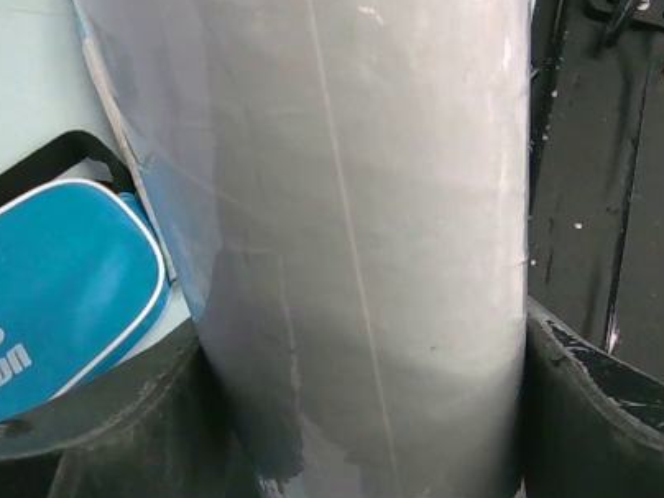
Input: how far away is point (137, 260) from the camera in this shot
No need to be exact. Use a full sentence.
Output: The z-distance from the camera to point (137, 260) is 14 inches.
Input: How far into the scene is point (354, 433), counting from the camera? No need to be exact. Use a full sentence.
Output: As far as I can tell, point (354, 433) is 4 inches from the camera.
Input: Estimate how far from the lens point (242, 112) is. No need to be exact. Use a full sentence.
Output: Measured from the camera, point (242, 112) is 3 inches away.
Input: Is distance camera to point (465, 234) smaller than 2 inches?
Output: No.
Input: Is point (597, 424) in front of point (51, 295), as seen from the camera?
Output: Yes.
